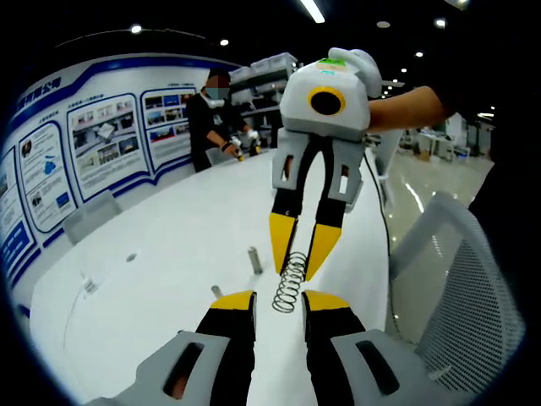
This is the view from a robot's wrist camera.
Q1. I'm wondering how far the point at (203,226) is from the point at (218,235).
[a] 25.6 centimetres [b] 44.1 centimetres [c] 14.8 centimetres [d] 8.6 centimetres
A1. d

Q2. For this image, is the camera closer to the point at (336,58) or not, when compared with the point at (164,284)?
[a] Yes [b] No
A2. a

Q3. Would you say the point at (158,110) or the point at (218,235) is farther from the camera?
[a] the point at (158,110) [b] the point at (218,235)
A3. a

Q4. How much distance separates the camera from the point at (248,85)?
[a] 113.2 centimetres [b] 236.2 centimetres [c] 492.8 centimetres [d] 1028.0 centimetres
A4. b

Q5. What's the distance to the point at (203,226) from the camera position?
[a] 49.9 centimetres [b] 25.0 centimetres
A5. a

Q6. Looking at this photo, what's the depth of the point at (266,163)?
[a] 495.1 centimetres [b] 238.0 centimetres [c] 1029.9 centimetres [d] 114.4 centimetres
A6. d

